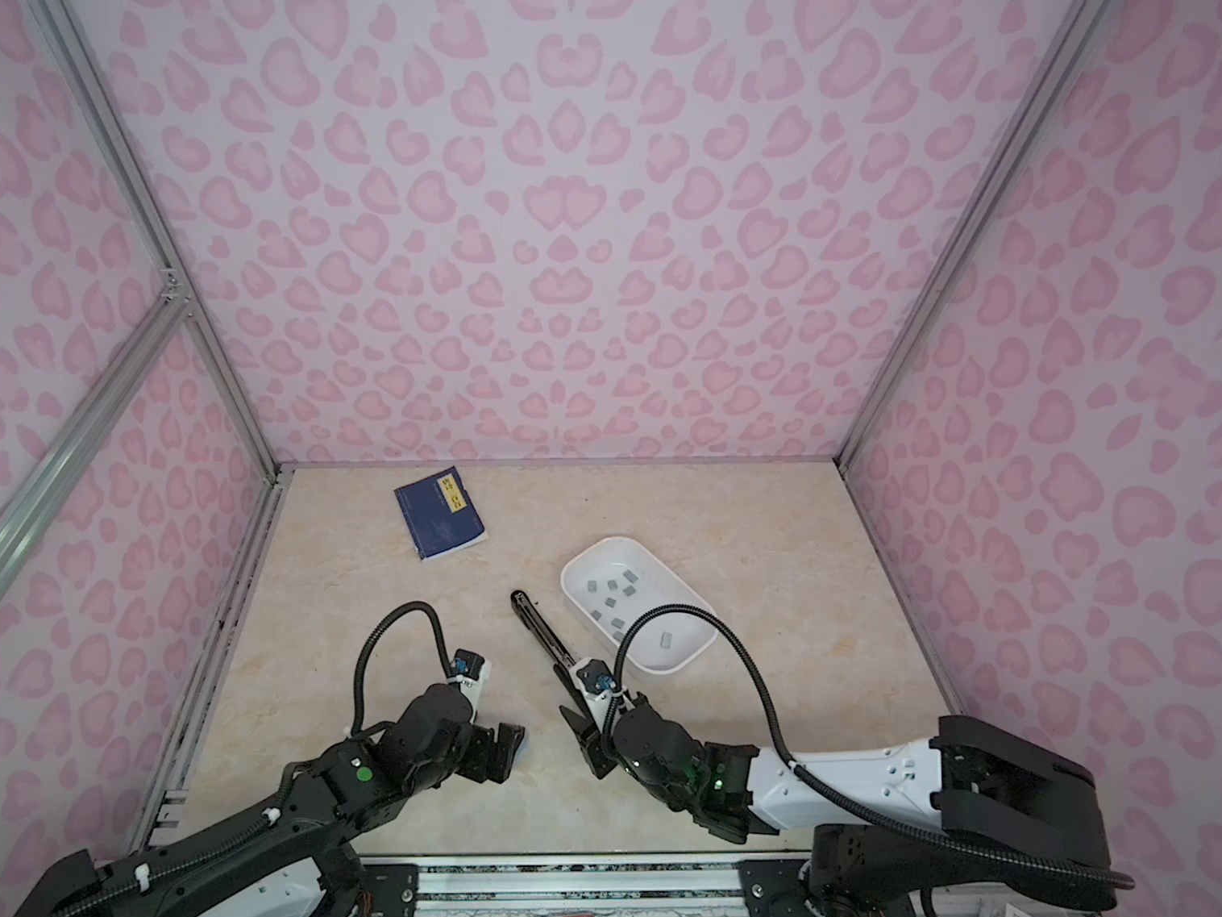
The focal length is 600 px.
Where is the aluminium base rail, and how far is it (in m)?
(718, 881), 0.765 m
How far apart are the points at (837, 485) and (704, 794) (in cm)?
81.3
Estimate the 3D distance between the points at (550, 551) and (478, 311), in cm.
43.5
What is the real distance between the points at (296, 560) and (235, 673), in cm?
22.0
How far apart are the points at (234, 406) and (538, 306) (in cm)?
59.4
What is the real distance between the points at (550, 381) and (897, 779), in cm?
82.4
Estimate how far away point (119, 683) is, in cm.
83.6
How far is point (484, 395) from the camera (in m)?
1.15
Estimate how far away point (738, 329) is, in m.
1.04
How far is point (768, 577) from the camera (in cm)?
105.5
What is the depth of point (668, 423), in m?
1.21
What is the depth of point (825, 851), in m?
0.66
